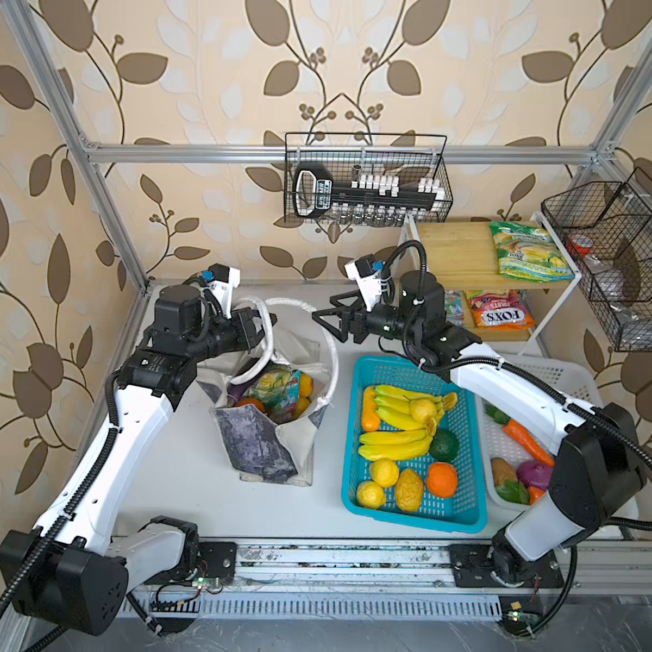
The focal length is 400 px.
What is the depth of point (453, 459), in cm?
84.9
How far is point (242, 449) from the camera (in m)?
0.769
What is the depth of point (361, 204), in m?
0.869
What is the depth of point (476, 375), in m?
0.563
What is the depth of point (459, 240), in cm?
84.8
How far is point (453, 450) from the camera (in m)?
0.844
